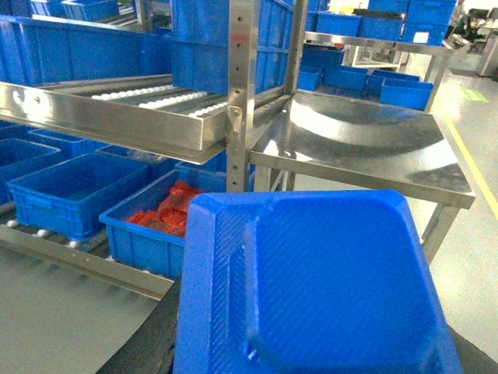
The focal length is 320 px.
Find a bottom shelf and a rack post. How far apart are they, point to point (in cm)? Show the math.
Bottom shelf: at (85, 260), depth ≈ 107.0 cm
Rack post: at (239, 94), depth ≈ 73.1 cm
Difference in the image plane ≈ 70.9 cm
Depth difference = 107.0 - 73.1 = 33.9 cm
Straight-line distance = √(difference in the image plane² + depth difference²) = √(70.9² + 33.9²) = 78.6 cm
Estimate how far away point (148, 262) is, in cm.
102.3
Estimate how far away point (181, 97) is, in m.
0.99
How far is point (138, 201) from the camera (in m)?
1.17
